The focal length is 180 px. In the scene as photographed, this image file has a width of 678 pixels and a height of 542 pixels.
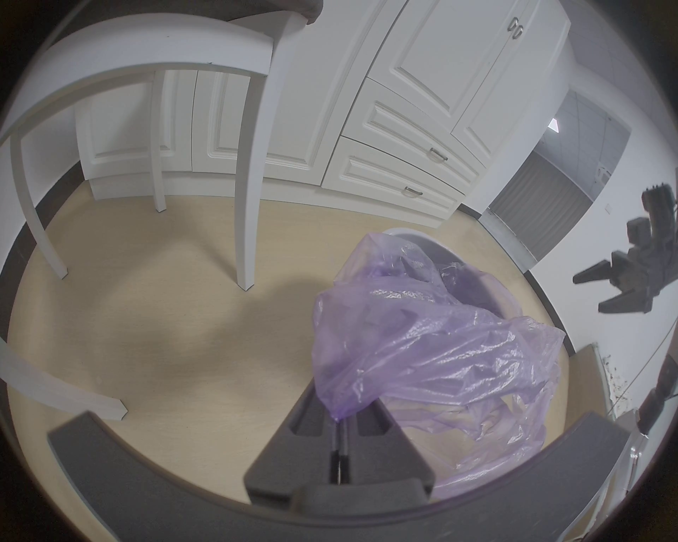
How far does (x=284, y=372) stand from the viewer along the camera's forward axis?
0.281m

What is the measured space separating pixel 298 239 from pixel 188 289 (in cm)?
30.6

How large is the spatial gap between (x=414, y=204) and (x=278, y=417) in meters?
0.894

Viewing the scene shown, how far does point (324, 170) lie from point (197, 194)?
0.416 m

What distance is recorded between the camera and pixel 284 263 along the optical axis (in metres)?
0.435

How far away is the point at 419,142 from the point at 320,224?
1.519 ft

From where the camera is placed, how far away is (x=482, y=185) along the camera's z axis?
159.6 centimetres

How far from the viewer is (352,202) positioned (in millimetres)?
695

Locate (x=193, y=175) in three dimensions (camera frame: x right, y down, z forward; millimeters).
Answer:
(-424, -280, 407)

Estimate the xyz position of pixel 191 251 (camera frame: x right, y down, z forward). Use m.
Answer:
(-0.338, -0.046, 0.348)

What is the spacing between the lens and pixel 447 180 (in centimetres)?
70.9

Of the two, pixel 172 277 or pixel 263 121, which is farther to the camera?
pixel 172 277

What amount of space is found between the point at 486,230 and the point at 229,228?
8.883 ft

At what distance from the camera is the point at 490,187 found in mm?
1653

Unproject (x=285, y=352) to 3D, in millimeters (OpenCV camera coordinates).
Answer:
(-95, 144, 304)

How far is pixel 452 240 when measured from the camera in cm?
103.7

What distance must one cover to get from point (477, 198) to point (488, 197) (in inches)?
9.16

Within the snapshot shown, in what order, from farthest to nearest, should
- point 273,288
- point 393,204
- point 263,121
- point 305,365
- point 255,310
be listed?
point 393,204 > point 273,288 > point 255,310 > point 305,365 > point 263,121

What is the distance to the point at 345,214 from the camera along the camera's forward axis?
2.290ft

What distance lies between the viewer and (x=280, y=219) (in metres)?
0.538

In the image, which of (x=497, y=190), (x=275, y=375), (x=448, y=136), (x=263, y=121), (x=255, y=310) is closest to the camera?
(x=263, y=121)

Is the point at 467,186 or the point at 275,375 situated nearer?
the point at 275,375

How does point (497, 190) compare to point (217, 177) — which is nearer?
point (217, 177)
